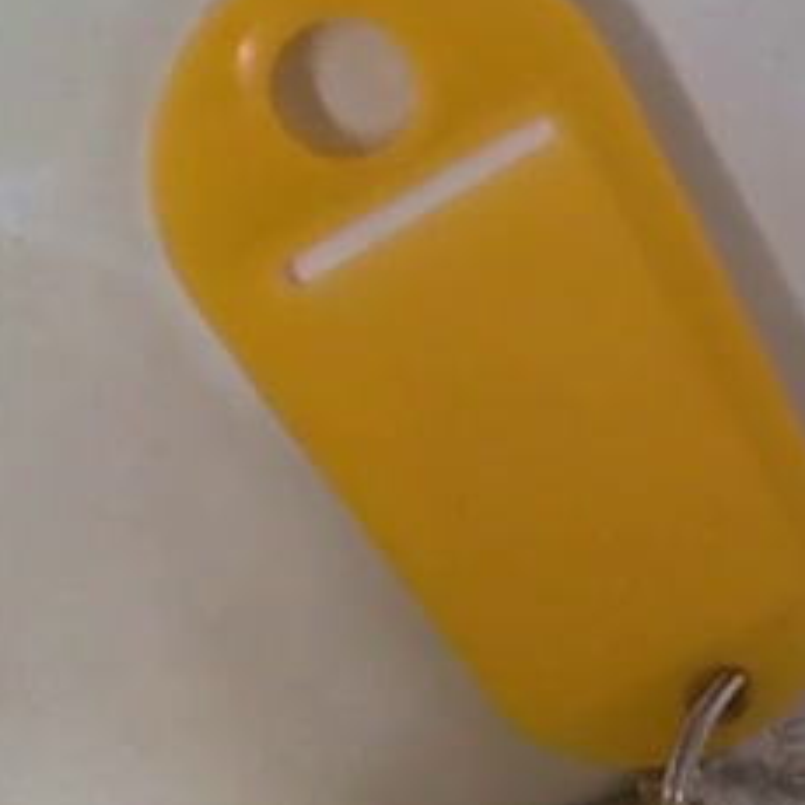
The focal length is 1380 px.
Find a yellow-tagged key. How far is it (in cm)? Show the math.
Location: (488, 313)
Edges: (310, 452), (705, 242)
Apparent size = sqrt((705 - 310)**2 + (452 - 242)**2) = 447 px
Physical size ~ 2.2 cm
Distance = focal length * physical size / apparent size = 1380 * 2.2 / 447 = 6.8 cm
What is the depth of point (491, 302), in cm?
6.5
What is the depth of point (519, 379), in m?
0.068
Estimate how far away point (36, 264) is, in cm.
6.2
